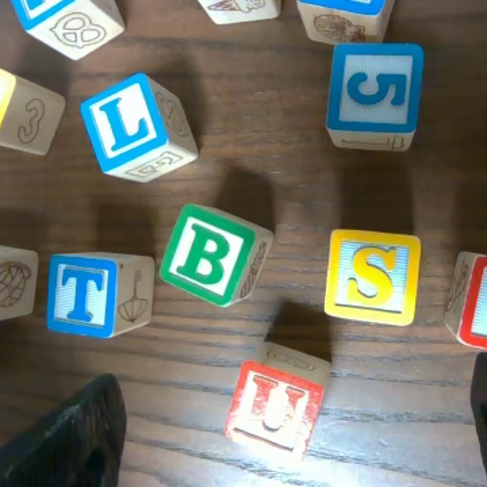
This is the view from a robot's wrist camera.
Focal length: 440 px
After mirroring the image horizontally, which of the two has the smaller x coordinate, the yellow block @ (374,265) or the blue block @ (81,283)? the yellow block
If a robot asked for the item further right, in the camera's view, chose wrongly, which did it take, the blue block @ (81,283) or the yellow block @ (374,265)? the blue block
